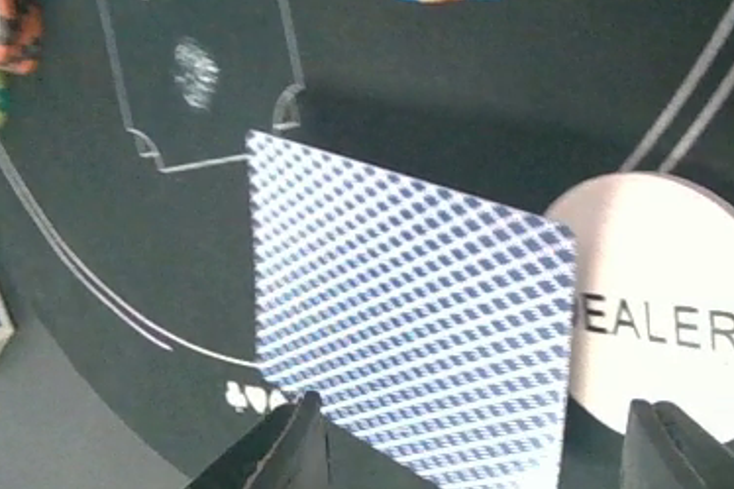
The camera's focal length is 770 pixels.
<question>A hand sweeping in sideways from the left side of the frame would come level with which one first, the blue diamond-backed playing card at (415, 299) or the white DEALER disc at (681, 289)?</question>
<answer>the blue diamond-backed playing card</answer>
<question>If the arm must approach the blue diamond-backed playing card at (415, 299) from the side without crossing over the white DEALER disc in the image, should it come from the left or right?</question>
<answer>left</answer>
